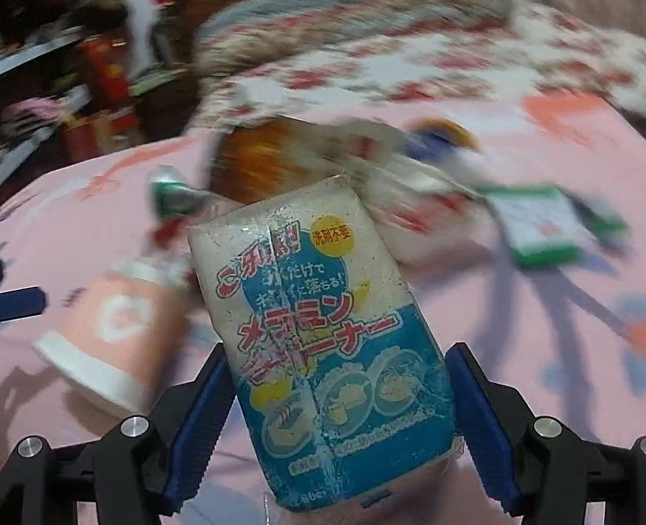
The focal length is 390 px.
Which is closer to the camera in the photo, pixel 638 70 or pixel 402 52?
pixel 638 70

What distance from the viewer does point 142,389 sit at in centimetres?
17.7

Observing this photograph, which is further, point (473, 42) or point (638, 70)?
point (473, 42)

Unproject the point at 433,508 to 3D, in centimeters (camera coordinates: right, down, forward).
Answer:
(4.4, 10.0, 12.9)

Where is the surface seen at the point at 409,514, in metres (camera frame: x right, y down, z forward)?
(0.034, 0.103, 0.130)

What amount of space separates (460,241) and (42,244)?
18.13 inches

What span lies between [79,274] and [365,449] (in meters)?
0.327

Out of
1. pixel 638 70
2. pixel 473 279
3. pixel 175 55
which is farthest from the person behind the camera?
pixel 175 55

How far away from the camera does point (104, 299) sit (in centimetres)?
20.8

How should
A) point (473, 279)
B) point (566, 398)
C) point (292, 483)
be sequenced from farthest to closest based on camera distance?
point (473, 279) → point (566, 398) → point (292, 483)

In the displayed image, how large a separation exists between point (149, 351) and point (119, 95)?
2.104 metres

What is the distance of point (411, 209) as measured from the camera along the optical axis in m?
0.218

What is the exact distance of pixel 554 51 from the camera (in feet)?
2.836

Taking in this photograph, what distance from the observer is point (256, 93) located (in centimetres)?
96.0

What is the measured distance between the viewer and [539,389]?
156 millimetres

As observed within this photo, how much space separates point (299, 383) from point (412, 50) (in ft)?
3.957

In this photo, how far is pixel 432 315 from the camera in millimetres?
204

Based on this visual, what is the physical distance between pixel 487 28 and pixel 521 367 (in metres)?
1.502

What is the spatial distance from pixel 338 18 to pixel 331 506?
1.692m

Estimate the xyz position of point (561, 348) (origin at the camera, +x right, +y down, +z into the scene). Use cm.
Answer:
(12.2, 4.5, 16.8)

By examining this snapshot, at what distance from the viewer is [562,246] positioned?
0.208m

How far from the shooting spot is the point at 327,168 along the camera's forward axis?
23.7 centimetres

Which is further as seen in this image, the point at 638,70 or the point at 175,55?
the point at 175,55
